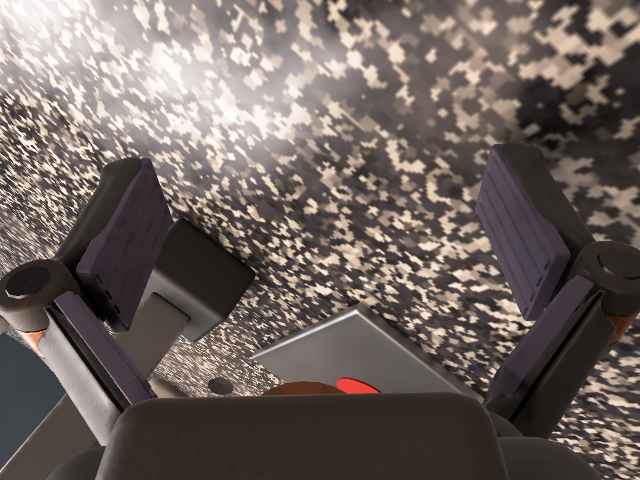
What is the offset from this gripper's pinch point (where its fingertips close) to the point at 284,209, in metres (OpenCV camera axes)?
(-0.018, 0.002, 0.086)

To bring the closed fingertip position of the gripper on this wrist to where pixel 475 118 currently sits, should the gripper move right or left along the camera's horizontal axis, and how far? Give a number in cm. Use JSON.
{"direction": "right", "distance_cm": 4.9}

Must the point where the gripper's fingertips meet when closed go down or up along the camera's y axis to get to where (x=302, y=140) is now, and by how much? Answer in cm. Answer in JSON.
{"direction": "up", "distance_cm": 2.3}

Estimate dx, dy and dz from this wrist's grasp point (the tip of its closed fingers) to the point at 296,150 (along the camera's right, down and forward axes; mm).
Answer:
(-10, -20, 52)

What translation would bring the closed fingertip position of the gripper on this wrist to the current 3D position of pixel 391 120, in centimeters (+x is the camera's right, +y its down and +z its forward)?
(2.5, -2.4, 1.9)

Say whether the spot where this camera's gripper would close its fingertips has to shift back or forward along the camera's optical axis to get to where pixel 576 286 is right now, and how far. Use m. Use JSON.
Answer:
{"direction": "back", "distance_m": 0.048}

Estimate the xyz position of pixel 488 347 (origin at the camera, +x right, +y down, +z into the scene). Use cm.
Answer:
(8.6, 5.5, 22.7)

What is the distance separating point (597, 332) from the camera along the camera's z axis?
0.087m

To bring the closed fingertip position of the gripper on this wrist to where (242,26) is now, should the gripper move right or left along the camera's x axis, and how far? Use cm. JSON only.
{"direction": "left", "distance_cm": 2.7}

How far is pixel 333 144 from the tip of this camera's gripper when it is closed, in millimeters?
45

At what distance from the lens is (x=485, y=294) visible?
0.650 ft

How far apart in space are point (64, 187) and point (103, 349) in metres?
0.293

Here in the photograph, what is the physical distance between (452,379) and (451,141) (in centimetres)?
16.1

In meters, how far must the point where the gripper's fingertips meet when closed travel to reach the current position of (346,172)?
0.050

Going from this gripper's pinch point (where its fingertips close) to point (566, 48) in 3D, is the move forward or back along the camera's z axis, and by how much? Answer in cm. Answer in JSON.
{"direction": "back", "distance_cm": 2.1}

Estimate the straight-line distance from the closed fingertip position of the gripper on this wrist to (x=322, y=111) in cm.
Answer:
4.3

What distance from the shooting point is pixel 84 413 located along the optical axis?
3.26 inches

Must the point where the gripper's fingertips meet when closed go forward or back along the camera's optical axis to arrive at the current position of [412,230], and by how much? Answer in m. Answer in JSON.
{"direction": "forward", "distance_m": 0.055}

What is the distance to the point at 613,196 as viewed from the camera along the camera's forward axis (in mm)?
137

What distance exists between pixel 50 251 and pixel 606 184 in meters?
0.497
